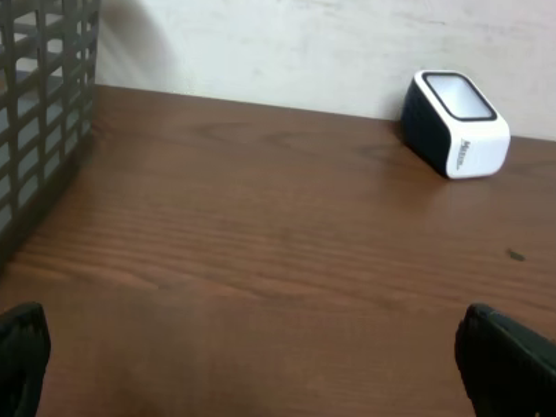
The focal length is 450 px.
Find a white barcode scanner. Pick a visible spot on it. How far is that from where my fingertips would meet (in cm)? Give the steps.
Where the fingertips would meet: at (245, 327), depth ≈ 9.5 cm
White barcode scanner: at (456, 130), depth ≈ 47.9 cm
Ahead = object depth − fingertip depth = 47.9 − 9.5 = 38.4 cm
Right of the fingertips ≈ 22.3 cm
Down from the fingertips ≈ -7.6 cm
Total distance = √(ahead² + right² + down²) = √(38.4² + 22.3² + (-7.6)²) = 45.1 cm
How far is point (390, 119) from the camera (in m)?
0.633
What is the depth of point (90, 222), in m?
0.371
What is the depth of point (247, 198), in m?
0.427
